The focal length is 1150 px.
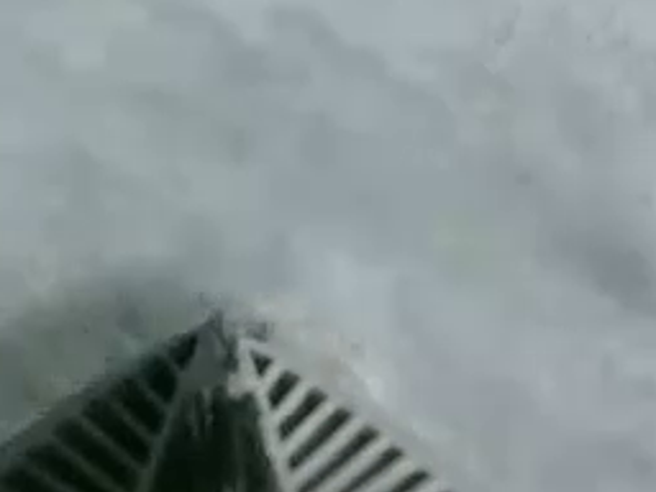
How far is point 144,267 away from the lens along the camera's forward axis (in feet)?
0.499

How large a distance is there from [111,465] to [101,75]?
0.213 ft

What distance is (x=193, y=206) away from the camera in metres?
0.152

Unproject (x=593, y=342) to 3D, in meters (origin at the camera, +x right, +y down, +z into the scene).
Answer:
(0.032, 0.011, 0.142)

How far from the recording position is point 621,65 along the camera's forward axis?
0.473 feet

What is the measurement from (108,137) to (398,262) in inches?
1.69

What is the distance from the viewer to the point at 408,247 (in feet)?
0.481

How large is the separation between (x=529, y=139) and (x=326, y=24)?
0.100 feet

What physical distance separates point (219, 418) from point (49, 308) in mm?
42

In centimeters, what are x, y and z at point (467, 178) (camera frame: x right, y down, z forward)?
(1.8, -0.9, 14.6)

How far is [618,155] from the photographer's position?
0.143 m

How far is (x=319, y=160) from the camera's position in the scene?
15.0 cm

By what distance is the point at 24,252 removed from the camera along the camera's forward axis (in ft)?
0.509

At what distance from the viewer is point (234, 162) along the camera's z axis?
15.1 centimetres

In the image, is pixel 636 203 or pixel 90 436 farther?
pixel 636 203

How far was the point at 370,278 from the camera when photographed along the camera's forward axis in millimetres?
147

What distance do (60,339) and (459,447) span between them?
54 millimetres

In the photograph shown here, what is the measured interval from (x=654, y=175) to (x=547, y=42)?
0.069 feet

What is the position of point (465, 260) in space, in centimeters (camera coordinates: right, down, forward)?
(1.7, 0.2, 14.5)
